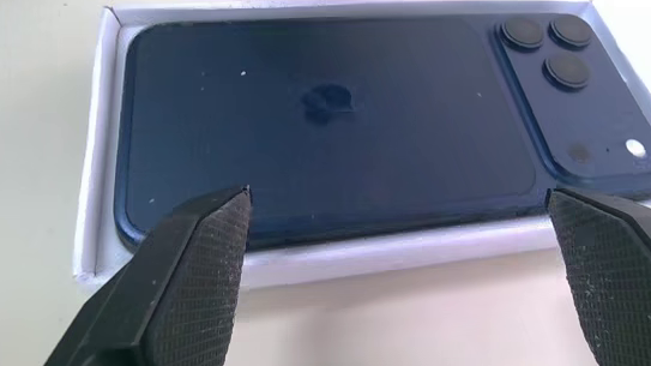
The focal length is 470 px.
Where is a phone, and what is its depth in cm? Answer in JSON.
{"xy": [362, 126], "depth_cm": 14.2}
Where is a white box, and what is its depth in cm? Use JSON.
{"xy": [102, 253], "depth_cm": 12.3}
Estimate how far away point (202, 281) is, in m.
0.07
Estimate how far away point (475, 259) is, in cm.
14.3
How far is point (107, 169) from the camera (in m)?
0.13
